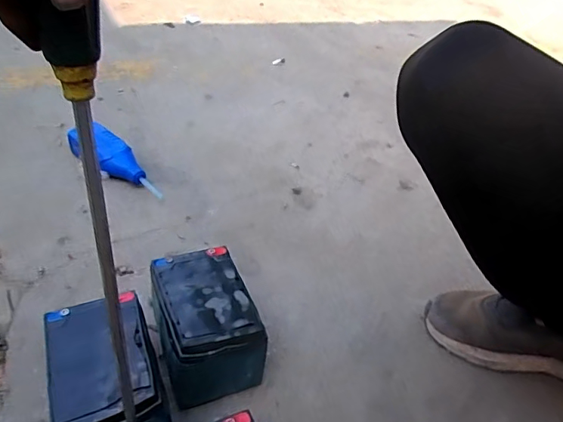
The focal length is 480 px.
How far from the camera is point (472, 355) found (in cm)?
61.9

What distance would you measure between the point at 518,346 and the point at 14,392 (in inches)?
23.62

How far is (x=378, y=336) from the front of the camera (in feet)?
2.12

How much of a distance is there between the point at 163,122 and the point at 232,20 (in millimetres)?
717

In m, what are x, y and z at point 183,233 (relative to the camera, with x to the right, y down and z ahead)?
(-0.158, 0.036, 0.770)

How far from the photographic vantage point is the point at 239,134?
40.29 inches

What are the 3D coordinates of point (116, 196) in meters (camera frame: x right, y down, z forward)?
(-0.282, -0.024, 0.817)

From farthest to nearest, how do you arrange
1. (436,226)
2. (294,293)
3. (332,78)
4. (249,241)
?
(332,78) > (436,226) > (249,241) > (294,293)

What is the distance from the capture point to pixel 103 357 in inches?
18.36

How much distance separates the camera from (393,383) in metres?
0.59

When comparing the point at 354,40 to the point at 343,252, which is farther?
the point at 354,40

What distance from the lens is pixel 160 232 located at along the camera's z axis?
76.6 centimetres

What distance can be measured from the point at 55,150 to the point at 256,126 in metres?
0.41

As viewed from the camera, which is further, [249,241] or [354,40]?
[354,40]

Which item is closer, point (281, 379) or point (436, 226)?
point (281, 379)

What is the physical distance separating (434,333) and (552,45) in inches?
61.72

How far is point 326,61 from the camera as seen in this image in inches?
55.70

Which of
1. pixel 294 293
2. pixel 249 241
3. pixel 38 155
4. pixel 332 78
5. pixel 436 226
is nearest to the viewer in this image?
pixel 294 293

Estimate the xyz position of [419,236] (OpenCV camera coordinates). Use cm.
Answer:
(23.8, 4.4, 82.1)

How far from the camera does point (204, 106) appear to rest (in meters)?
1.12

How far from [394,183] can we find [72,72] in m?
0.77

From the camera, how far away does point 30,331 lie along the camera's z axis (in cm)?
60.1

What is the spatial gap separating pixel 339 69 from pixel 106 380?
3.694 feet
